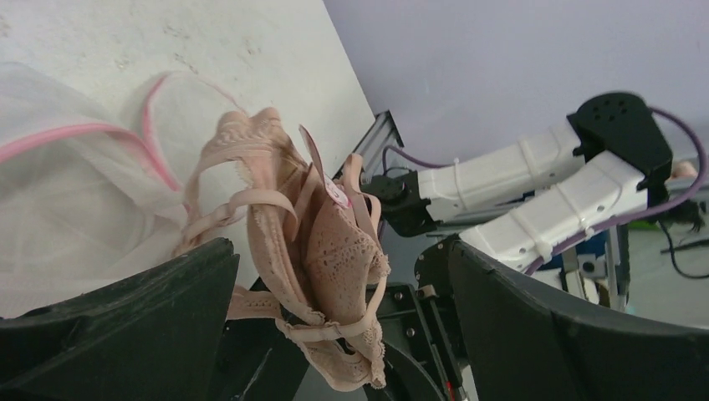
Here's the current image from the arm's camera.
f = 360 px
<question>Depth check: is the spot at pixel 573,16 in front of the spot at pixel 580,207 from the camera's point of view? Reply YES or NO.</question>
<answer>NO.</answer>
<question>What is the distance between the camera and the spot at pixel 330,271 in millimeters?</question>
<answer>Around 187 millimeters.</answer>
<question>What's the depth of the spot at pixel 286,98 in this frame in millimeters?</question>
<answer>Around 514 millimeters.</answer>
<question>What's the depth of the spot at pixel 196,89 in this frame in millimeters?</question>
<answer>Around 388 millimeters.</answer>
